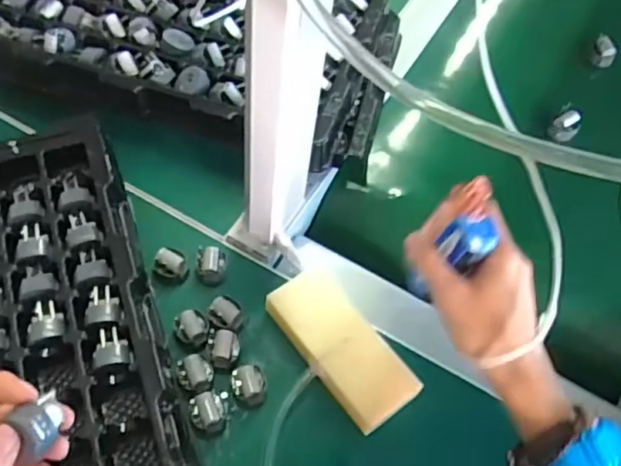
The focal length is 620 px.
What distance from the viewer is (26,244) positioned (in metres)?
0.441

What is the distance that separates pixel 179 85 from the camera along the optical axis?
1.679 feet

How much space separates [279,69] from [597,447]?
28.3 centimetres

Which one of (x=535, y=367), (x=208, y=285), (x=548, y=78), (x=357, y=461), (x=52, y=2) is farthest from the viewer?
(x=548, y=78)

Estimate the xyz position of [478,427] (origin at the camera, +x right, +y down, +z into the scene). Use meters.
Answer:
(0.114, 0.132, 0.426)

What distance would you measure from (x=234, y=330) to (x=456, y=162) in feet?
0.968

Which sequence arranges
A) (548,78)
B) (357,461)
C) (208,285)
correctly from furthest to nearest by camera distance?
(548,78)
(208,285)
(357,461)

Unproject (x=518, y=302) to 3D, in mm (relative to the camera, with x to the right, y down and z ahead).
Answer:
(135, 46, 412)

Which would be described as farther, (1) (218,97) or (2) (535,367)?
(1) (218,97)

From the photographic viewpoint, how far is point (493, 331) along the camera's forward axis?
39.9 centimetres

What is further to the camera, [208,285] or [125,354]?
[208,285]

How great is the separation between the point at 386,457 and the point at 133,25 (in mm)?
412

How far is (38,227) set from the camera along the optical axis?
0.447 metres

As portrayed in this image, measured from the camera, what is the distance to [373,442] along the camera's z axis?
0.443m

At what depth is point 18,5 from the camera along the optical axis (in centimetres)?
55.9

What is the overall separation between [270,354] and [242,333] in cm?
2.7

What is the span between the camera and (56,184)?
0.464 metres

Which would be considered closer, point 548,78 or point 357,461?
point 357,461

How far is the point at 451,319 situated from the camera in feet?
1.351

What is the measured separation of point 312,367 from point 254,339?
0.174ft

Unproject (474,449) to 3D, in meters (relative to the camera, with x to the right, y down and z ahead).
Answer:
(0.110, 0.145, 0.420)

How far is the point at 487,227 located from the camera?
41.0 centimetres

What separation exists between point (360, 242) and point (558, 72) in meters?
0.285
